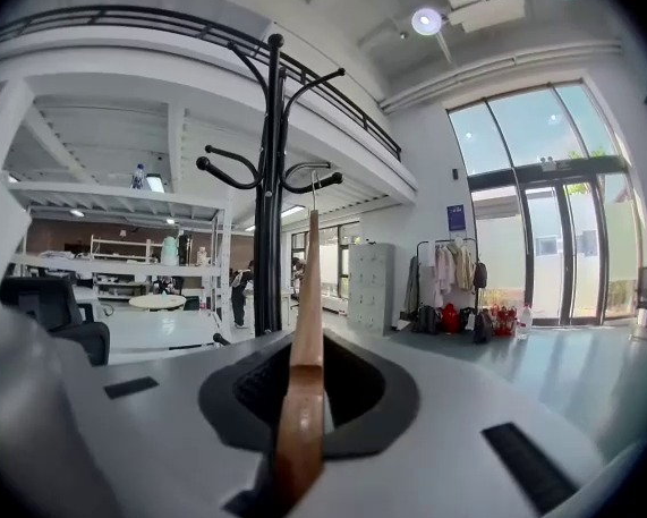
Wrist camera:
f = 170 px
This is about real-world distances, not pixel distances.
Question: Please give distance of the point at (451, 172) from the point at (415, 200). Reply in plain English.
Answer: It's about 0.89 metres.

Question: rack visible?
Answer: Yes

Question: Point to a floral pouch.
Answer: This photo doesn't show any floral pouch.

